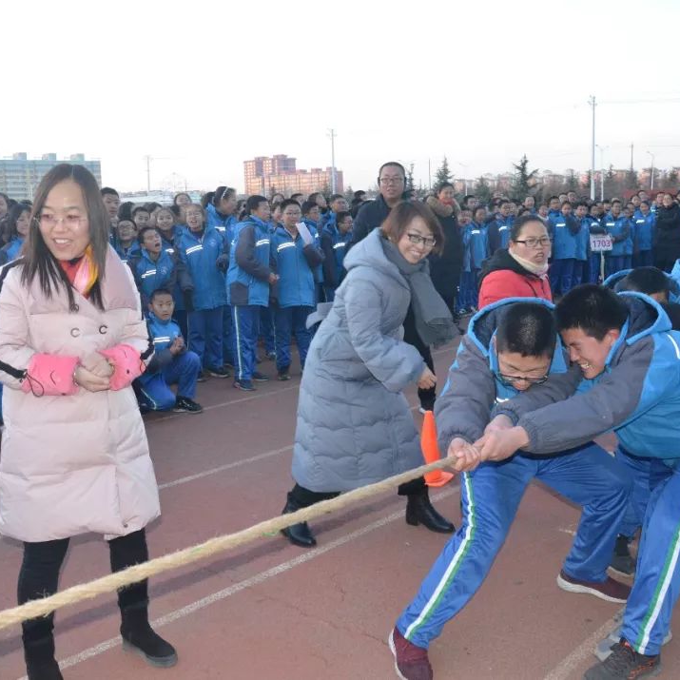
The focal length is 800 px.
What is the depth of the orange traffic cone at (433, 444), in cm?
389.8
